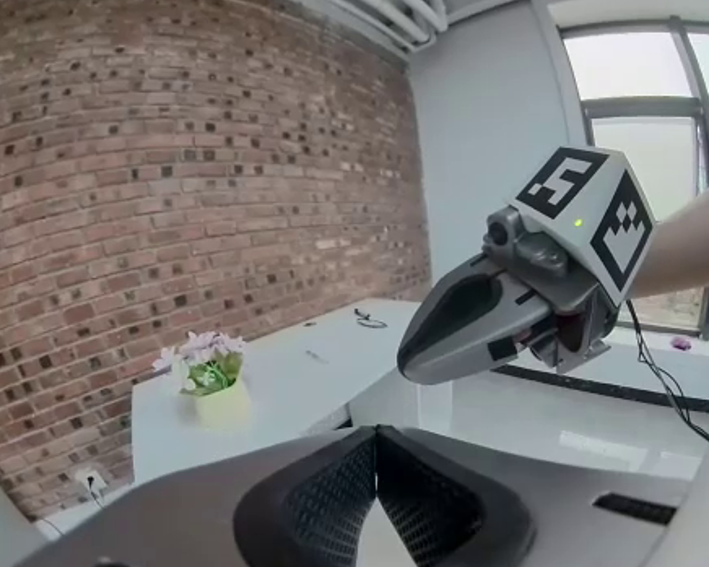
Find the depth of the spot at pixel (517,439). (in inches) Looks like 40.5 in.
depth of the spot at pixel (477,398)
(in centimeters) Close to 145.8 cm.
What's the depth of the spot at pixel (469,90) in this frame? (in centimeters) I'd estimate 143.1 cm.
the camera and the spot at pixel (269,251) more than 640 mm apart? Yes
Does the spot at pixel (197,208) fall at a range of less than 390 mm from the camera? No
